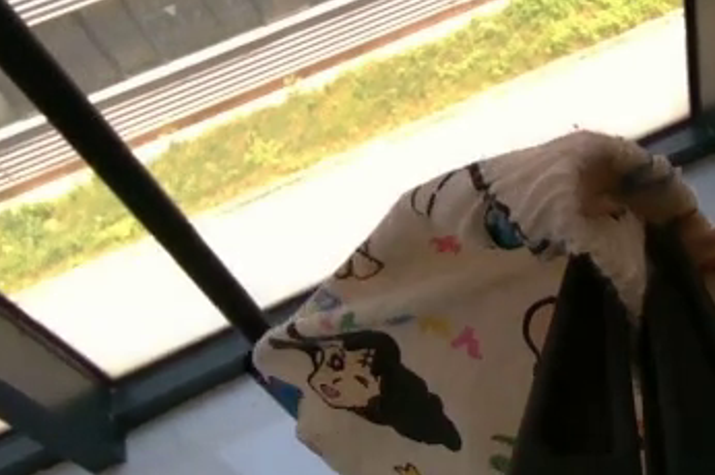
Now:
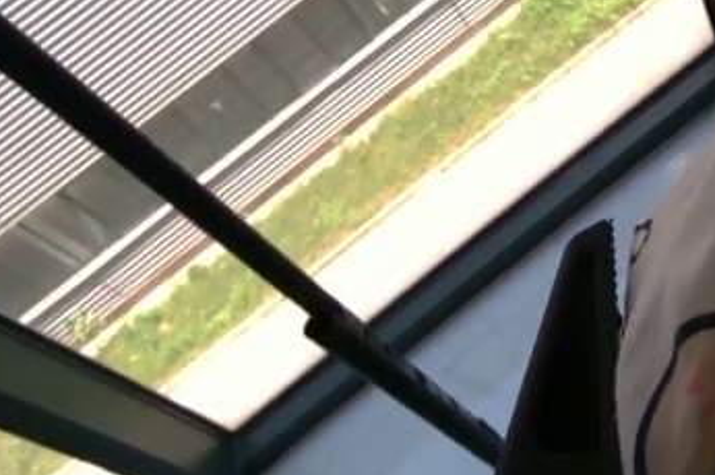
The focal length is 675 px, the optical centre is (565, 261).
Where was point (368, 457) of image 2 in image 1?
[252, 439]
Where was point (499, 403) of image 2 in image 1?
hidden
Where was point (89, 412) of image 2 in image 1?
out of view
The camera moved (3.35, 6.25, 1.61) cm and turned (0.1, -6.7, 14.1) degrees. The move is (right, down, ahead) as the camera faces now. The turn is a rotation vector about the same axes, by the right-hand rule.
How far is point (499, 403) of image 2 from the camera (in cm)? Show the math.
Match in image 1: hidden, so can't triangulate
Depth by eye ≈ 106.3 cm
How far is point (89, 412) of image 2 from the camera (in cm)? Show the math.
Match in image 1: out of view, so can't triangulate
Depth by eye ≈ 89.2 cm
